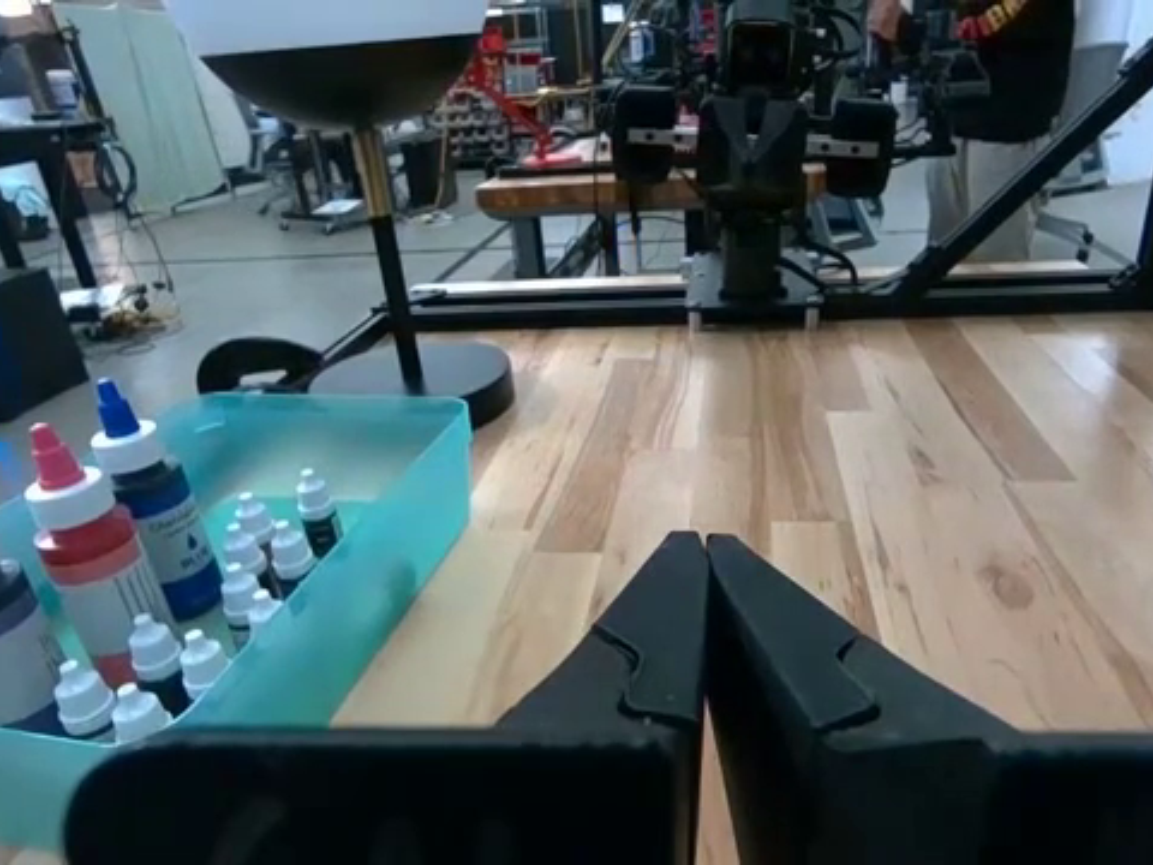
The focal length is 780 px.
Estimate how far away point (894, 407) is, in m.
0.551
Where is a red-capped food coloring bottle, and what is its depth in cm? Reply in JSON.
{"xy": [90, 544], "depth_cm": 31.5}
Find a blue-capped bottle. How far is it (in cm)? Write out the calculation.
Location: (142, 469)
Opposite edges: (98, 383), (211, 609)
Apparent size = sqrt((211 - 98)^2 + (609 - 383)^2) = 253 px
Actual size: about 11.9 cm
Distance = focal length * actual size / apparent size = 780 * 11.9 / 253 = 36.7 cm
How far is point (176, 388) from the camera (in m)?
2.776
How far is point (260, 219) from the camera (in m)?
5.068
